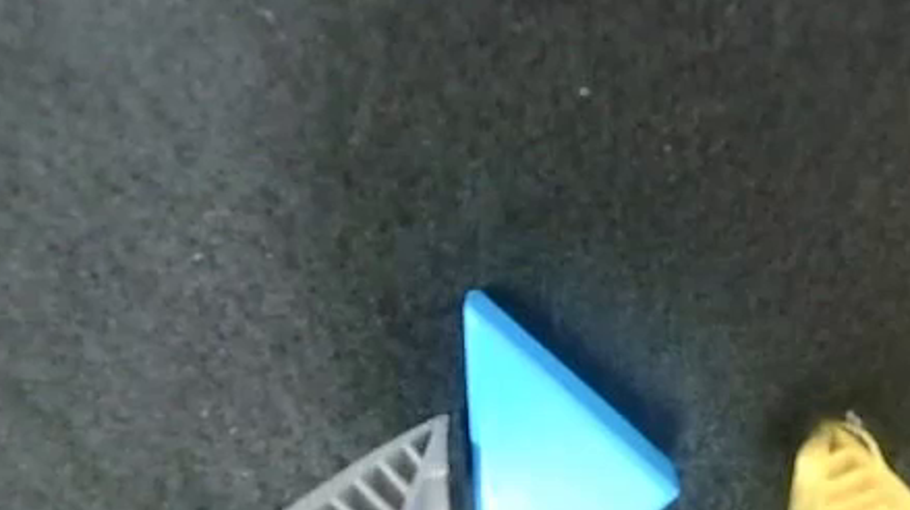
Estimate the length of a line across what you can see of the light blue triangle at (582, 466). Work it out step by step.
True size ≈ 2.4 cm
Edge pixels: (471, 473), (670, 461)
Size in pixels = sqrt((670 - 471)^2 + (473 - 461)^2) = 199 px
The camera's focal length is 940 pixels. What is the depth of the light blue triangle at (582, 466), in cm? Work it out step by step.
Distance from the camera = focal length * true size / size in pixels = 940 * 2.4 / 199 = 11.3 cm
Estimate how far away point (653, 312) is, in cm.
11.2
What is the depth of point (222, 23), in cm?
10.3
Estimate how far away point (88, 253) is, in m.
0.113
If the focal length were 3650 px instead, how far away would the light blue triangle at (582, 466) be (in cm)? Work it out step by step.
Distance from the camera = focal length * true size / size in pixels = 3650 * 2.4 / 199 = 44.0 cm
